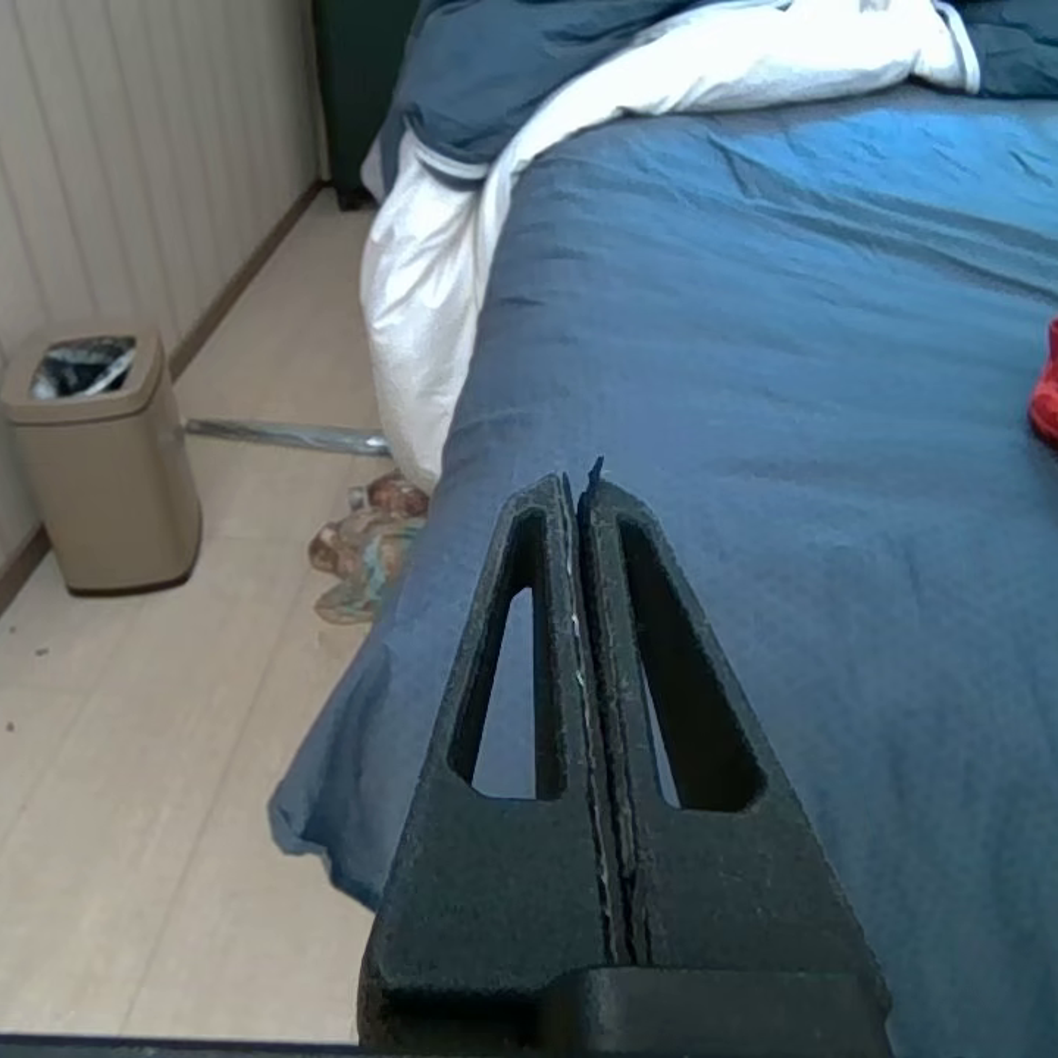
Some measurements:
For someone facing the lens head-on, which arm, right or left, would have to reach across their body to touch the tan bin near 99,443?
Left
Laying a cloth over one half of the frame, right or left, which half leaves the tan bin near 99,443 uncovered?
Right
